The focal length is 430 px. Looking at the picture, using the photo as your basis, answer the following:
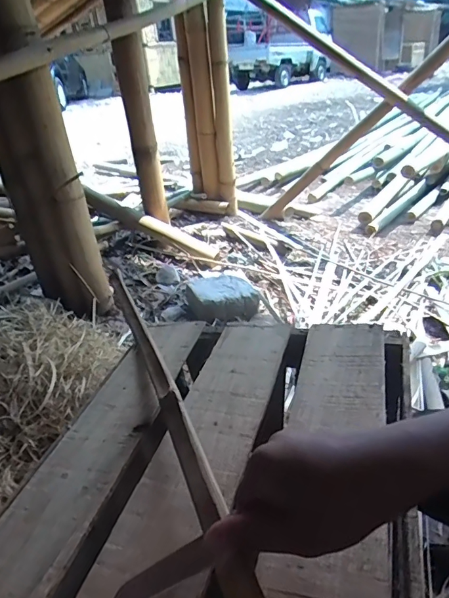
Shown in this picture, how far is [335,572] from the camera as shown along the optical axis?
0.305m

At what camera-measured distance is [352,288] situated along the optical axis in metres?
1.486

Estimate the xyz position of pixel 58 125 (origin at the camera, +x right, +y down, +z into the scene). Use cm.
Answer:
(-44.8, -46.8, 115.8)

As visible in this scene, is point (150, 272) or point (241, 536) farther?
point (150, 272)

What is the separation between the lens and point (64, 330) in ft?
3.736

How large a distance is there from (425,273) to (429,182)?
1.029 meters

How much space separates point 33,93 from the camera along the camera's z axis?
1083mm

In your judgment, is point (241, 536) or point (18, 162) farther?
point (18, 162)

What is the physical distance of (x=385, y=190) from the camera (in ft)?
7.752

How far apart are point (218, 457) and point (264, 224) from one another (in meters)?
1.705

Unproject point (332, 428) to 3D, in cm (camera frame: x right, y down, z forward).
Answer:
(10.6, 12.8, 42.4)

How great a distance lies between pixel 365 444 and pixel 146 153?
161.2cm

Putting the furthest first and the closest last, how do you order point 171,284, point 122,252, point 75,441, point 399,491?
point 122,252
point 171,284
point 75,441
point 399,491

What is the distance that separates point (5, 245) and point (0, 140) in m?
0.332

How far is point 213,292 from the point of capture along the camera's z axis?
1364 millimetres

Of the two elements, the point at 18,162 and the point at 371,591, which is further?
the point at 18,162

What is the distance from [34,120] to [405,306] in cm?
118.3

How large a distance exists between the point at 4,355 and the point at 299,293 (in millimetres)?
940

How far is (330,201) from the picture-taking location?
2440 millimetres

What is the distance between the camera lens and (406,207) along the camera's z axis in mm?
2112

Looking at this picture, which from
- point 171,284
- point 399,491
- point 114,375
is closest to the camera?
point 399,491

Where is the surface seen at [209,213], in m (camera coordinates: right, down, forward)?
(-0.074, -0.429, 2.153)

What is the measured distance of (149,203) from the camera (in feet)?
5.816
